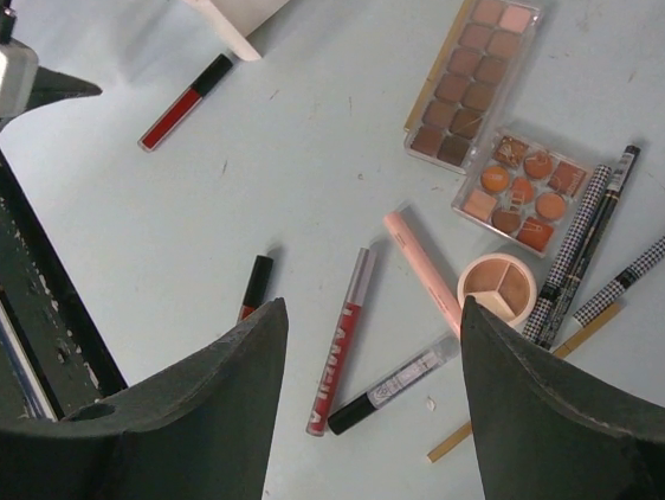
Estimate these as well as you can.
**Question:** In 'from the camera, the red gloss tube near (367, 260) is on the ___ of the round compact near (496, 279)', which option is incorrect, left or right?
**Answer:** right

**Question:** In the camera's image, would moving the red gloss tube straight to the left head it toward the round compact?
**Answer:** no

